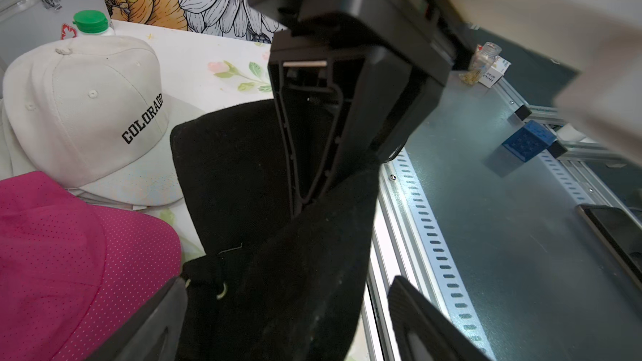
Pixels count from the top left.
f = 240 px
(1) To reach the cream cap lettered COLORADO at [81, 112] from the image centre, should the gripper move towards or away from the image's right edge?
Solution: Away from.
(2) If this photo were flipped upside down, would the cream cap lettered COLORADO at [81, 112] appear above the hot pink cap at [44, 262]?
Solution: No.
